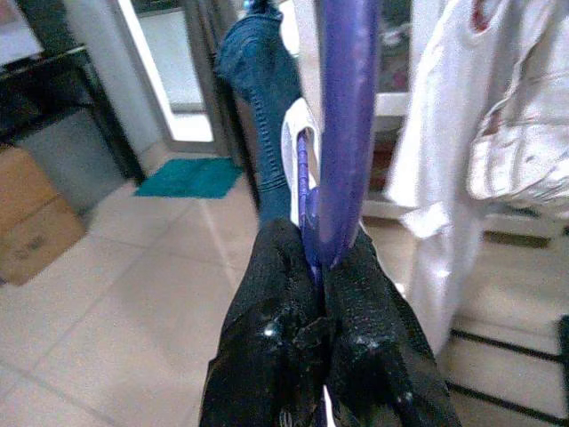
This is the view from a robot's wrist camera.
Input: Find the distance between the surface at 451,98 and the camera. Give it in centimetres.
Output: That's 42 centimetres.
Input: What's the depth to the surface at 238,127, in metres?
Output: That's 0.67 metres.
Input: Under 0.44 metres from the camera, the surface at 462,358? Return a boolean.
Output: False
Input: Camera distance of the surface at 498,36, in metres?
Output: Around 0.44 metres.
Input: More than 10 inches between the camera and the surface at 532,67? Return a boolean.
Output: True
